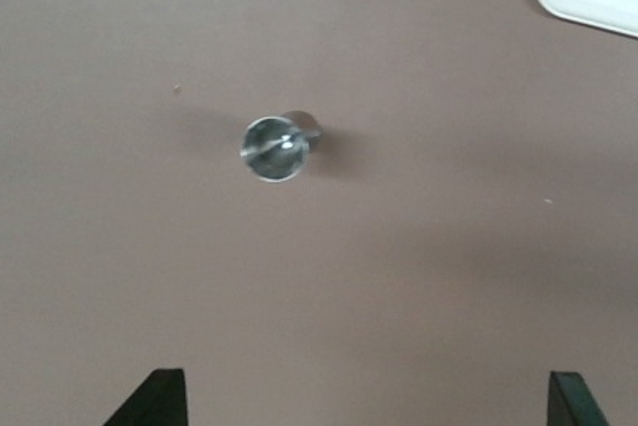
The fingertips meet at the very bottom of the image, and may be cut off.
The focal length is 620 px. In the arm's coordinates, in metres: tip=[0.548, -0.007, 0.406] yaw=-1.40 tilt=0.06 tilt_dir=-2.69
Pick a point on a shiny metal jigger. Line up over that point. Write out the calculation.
Shiny metal jigger: pixel (276, 149)
Where the gripper would land: (387, 179)
Error right in the picture ≈ -0.081 m
Error up in the picture ≈ 0.040 m
Picture right, in the arm's axes = (cos(yaw), sin(yaw)) = (cos(-1.40), sin(-1.40)) = (0.170, -0.985)
Picture up, in the arm's axes = (-sin(yaw), cos(yaw)) = (0.985, 0.170)
Move = error right · picture right + error up · picture up = -0.081 · (0.170, -0.985) + 0.040 · (0.985, 0.170) = (0.026, 0.087) m
New position = tip + move = (0.548, -0.007) + (0.026, 0.087) = (0.574, 0.080) m
Distance to move = √(0.026² + 0.087²) = 0.091 m
Lined up before moving (within 0.02 m)? 0.091 ≥ 0.02, so no
